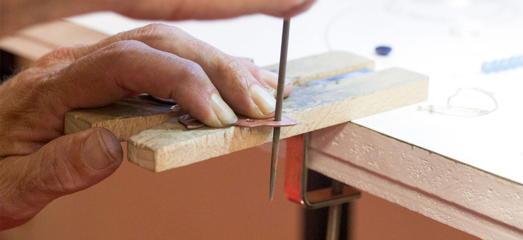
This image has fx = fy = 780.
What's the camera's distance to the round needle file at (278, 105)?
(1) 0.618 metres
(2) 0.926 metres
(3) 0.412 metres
(3) 0.412 metres

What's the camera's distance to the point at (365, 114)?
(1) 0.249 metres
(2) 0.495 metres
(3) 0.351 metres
(2) 0.495 metres

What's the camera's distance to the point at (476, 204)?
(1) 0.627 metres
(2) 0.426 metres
(2) 0.426 metres

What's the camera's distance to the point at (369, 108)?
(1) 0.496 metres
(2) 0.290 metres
(1) 0.496 metres

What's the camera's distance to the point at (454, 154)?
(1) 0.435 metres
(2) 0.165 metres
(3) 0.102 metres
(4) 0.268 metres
(1) 0.435 metres

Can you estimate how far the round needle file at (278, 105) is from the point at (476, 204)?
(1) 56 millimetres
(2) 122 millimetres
(2) 122 millimetres

